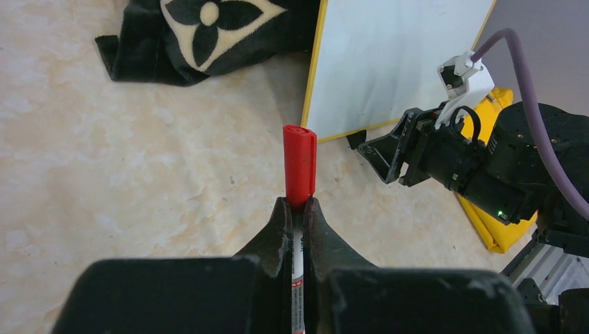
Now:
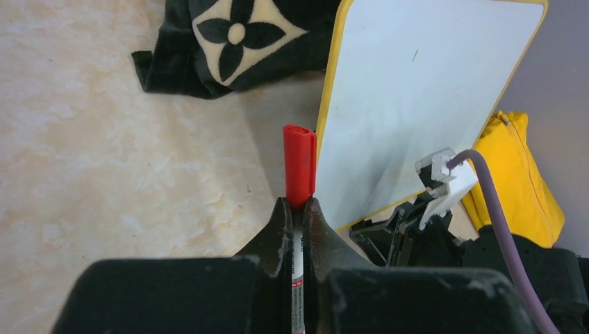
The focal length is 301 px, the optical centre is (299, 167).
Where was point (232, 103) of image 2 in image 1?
[210, 89]
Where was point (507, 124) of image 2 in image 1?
[492, 101]
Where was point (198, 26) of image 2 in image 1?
[167, 6]
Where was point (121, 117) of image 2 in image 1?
[88, 110]
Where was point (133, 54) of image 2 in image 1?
[97, 39]
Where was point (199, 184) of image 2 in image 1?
[179, 177]
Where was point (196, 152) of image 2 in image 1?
[174, 143]
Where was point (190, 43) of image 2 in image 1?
[160, 26]
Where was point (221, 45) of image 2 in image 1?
[193, 27]
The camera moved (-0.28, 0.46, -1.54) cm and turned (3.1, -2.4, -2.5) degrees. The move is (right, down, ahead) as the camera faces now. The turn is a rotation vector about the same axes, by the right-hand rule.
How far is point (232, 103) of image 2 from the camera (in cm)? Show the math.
Match in image 1: (210, 89)
Lens distortion: small
With the camera's turn undone = (210, 89) rotated by (-3.1, 2.4, 2.5) degrees = (228, 103)
Parallax in x = 228 − 232 = -4 px, too small to triangulate
Depth by eye ≈ 41.7 cm
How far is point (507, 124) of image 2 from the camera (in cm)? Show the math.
Match in image 1: (492, 101)
Lens distortion: small
With the camera's turn undone = (492, 101) rotated by (-3.1, 2.4, 2.5) degrees = (511, 125)
Parallax in x = 511 − 507 = 4 px, too small to triangulate
Depth by eye ≈ 59.7 cm
